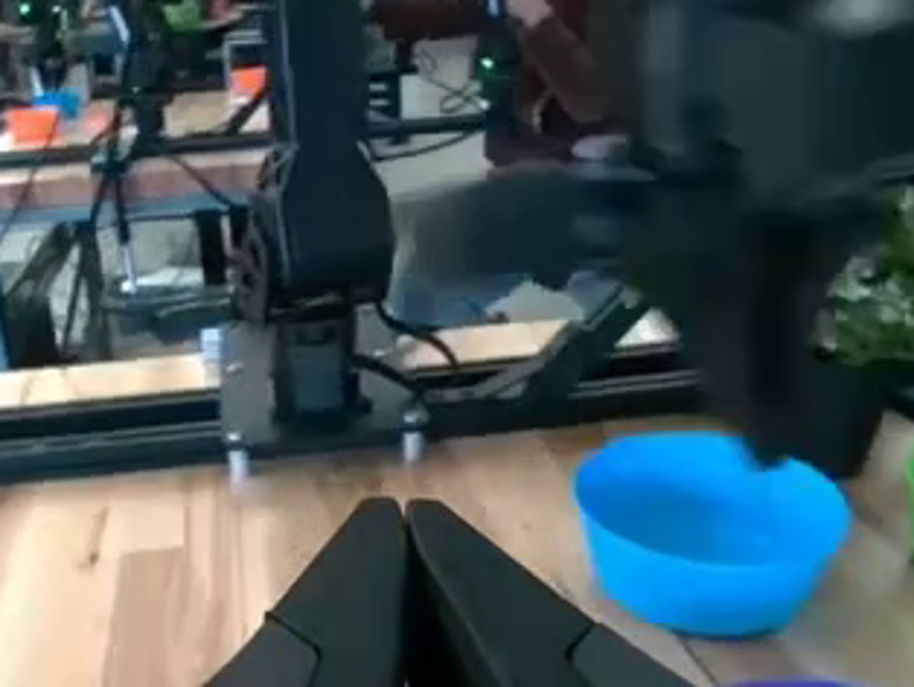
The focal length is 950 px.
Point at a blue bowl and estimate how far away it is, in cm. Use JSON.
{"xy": [714, 534], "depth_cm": 47.6}
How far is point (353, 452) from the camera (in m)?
0.60
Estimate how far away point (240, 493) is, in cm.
56.5
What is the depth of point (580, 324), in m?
0.60
